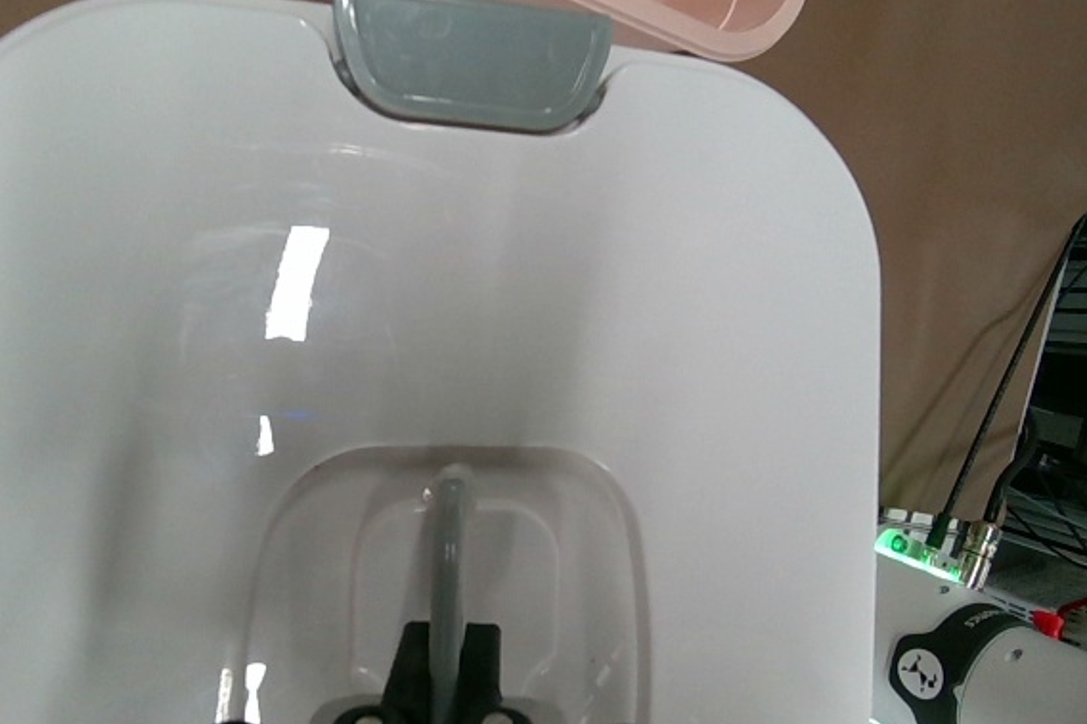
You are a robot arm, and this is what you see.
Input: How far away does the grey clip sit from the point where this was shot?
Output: 15.9 cm
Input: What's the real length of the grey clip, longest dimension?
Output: 5.7 cm
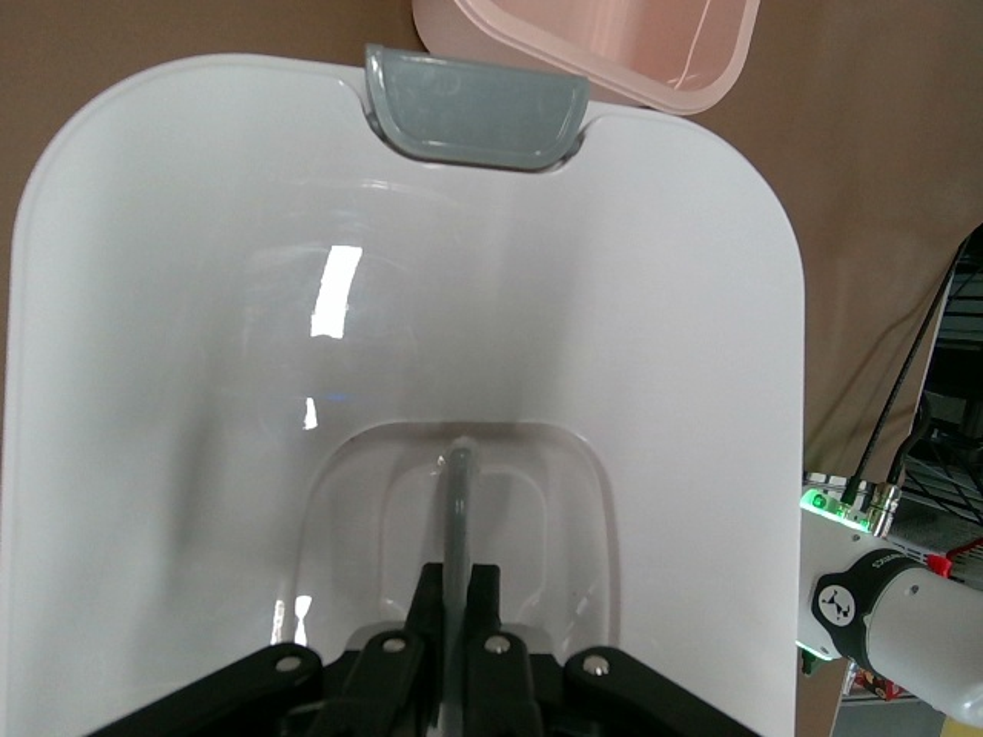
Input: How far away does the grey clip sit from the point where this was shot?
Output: 15.9 cm
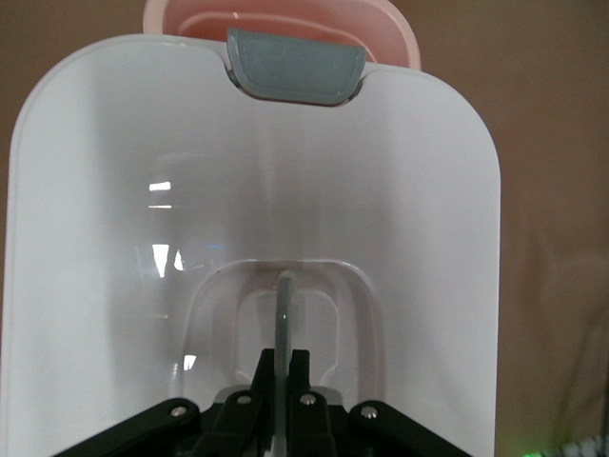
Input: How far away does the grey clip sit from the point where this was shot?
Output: 17.1 cm
